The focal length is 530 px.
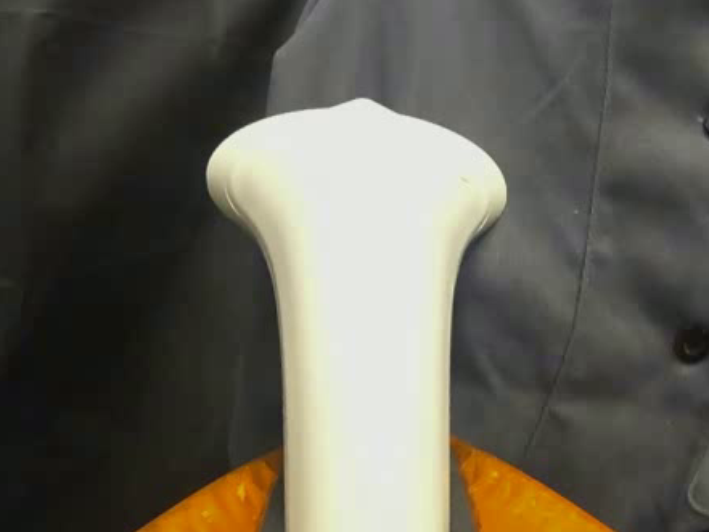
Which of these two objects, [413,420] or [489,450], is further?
[489,450]

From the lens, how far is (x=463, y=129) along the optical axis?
22.2cm

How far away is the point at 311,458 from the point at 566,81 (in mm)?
197

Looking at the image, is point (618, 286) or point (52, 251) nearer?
point (618, 286)

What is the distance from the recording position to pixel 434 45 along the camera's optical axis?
0.229 m

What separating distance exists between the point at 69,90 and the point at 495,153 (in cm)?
61.1

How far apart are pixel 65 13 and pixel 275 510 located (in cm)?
74.2

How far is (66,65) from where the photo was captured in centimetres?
57.7

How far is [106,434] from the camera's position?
687mm

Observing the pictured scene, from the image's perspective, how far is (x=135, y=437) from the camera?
2.397 ft

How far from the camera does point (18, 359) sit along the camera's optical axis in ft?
1.862

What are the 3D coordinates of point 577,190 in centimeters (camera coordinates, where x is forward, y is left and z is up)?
(20.1, -9.2, 3.5)

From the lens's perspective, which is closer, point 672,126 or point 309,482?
point 309,482

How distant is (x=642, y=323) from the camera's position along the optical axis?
190 mm

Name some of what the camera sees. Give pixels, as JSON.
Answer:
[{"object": "garment steamer", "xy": [360, 359]}]

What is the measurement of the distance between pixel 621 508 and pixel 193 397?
757mm

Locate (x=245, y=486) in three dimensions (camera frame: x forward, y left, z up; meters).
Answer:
(0.119, 0.027, -0.063)

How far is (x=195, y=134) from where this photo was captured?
815 millimetres
